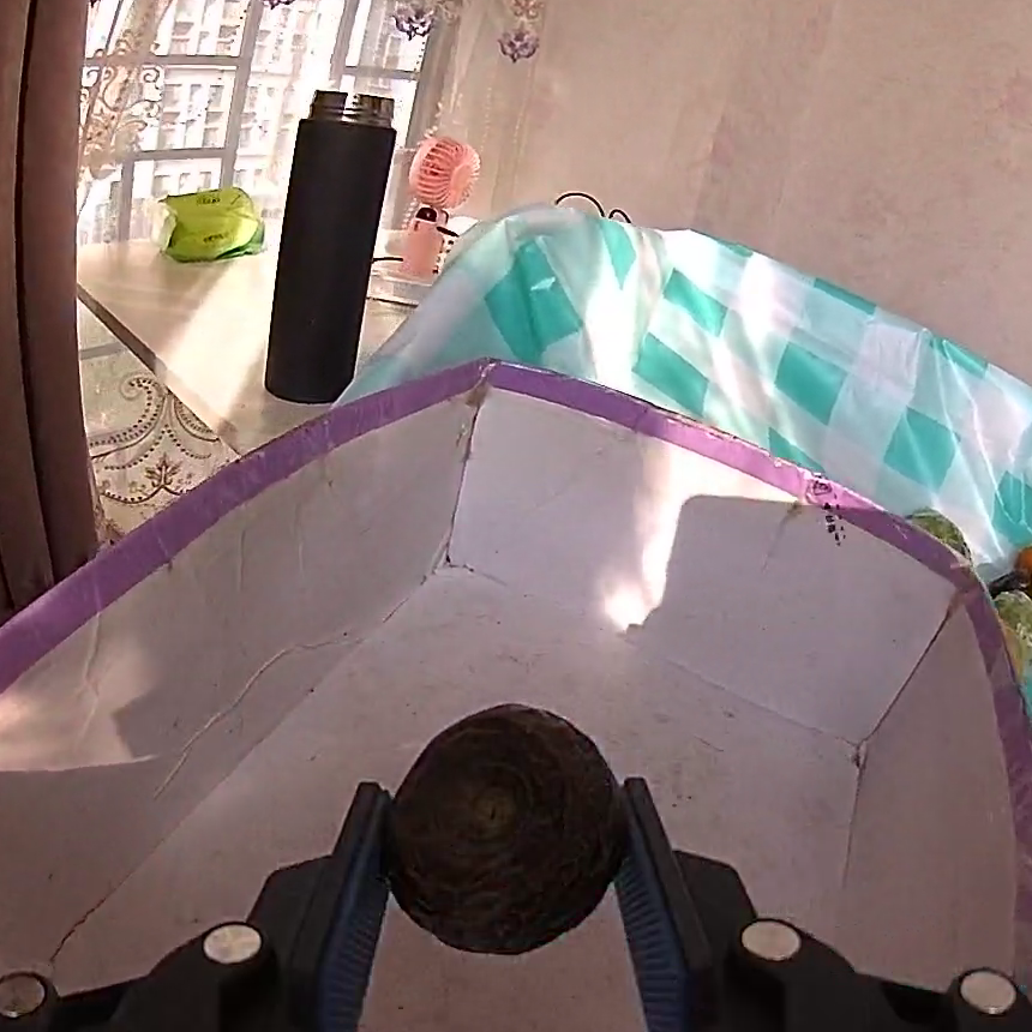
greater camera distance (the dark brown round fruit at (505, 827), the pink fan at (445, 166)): pink fan
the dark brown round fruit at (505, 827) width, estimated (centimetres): 3.6
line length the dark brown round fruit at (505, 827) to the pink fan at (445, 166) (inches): 32.9
